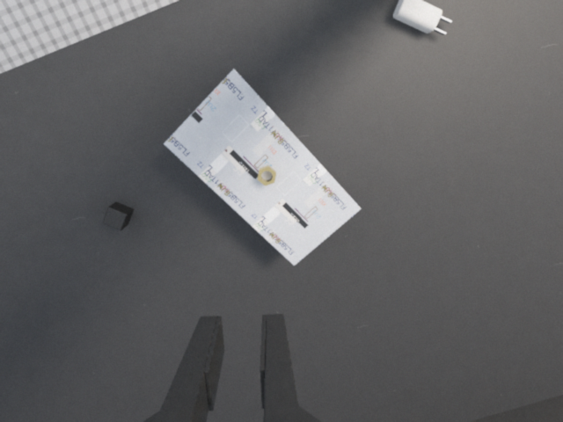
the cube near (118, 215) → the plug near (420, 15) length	17in
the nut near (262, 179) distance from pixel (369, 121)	7in
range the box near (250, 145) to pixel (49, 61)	10in
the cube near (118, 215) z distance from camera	16in
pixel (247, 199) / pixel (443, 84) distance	11in
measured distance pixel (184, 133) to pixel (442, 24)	13in
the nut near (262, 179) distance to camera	14in
